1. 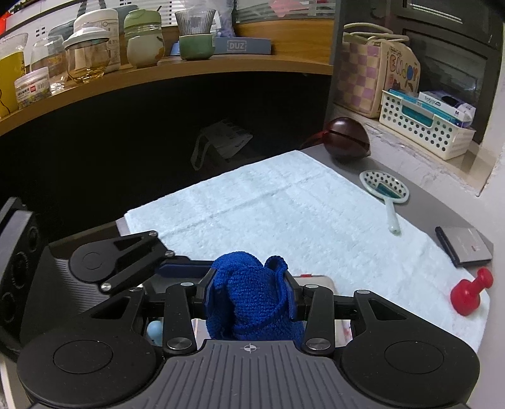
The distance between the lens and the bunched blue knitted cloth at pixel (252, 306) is 10.6 centimetres.
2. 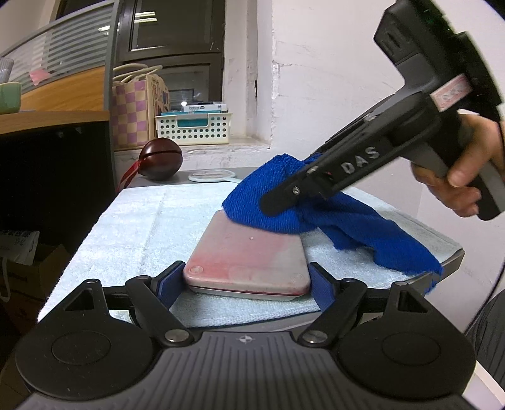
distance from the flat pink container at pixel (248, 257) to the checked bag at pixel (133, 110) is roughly 57.2 centimetres
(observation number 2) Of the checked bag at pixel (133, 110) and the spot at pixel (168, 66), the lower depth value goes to the checked bag at pixel (133, 110).
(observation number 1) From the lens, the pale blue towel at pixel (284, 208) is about 29.0 centimetres away.
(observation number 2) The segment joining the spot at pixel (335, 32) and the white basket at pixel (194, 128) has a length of 48.9 centimetres.
